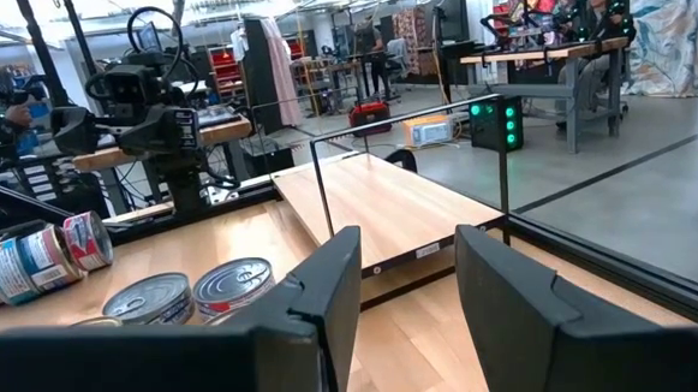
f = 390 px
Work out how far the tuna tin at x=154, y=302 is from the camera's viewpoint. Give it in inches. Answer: Close to 16.2 in.
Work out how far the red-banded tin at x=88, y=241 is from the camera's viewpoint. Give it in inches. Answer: Close to 22.4 in.
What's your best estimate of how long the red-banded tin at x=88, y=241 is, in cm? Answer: I make the red-banded tin at x=88, y=241 about 8.5 cm.
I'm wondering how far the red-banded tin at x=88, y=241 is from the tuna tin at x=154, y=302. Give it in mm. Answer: Approximately 247 mm.
